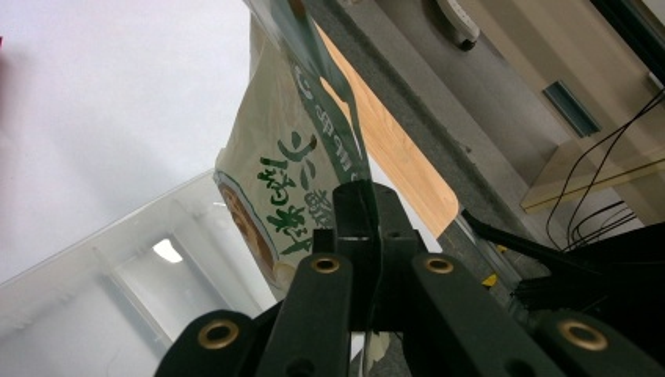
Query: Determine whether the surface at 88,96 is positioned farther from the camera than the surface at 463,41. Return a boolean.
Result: false
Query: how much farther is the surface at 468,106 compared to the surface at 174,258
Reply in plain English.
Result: Taking the surface at 174,258 as the reference, the surface at 468,106 is farther away by 125.9 centimeters.
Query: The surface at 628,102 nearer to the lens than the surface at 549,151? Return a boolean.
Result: true
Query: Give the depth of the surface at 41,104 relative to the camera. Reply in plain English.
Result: The z-distance from the camera to the surface at 41,104 is 26.2 centimeters.
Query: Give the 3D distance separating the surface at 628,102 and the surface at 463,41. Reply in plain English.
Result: The surface at 628,102 and the surface at 463,41 sit about 85.3 centimeters from each other.
